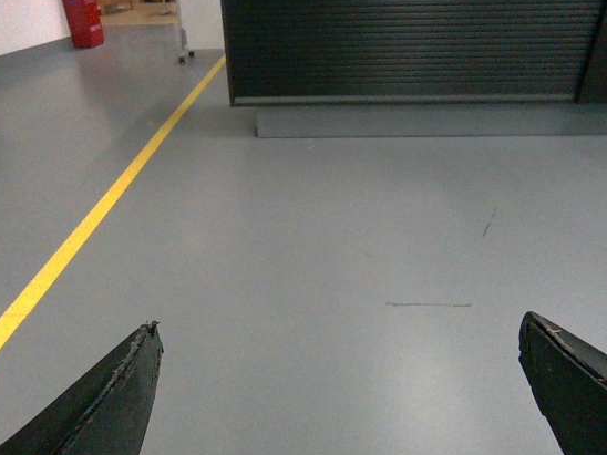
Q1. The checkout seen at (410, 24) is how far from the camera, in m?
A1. 1.533 metres

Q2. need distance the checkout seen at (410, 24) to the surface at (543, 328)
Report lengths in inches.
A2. 64.8 inches

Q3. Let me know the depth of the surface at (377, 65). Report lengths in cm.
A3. 160.0 centimetres

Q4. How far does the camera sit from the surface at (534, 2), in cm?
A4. 150.2 centimetres

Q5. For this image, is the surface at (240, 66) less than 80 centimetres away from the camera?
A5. no

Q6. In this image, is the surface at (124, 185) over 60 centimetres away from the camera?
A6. yes

